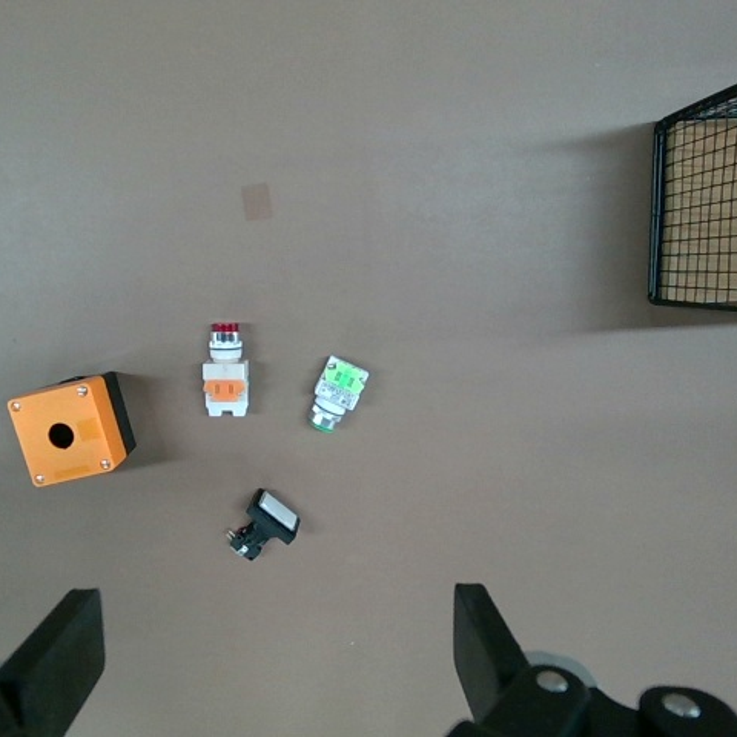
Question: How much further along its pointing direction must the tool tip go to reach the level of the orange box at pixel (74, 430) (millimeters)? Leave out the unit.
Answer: 325

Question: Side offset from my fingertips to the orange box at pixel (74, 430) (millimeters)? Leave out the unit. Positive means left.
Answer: +193

